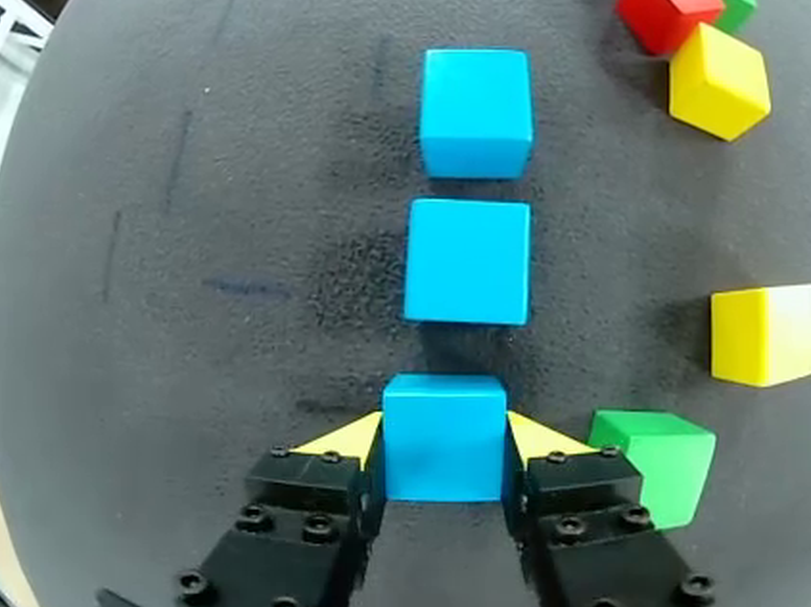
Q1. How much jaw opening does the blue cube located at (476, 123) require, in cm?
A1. I'd say 3.0 cm.

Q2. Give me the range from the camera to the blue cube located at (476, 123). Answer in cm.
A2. 10.2 cm or so.

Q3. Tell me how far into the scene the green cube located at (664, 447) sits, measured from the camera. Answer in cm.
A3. That's 9.0 cm.

